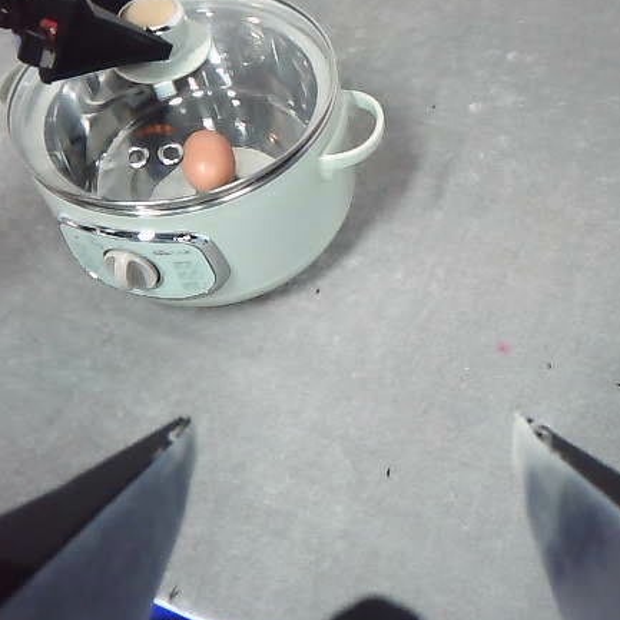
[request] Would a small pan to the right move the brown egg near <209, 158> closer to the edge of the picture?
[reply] yes
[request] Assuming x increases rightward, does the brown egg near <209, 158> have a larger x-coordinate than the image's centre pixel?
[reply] no
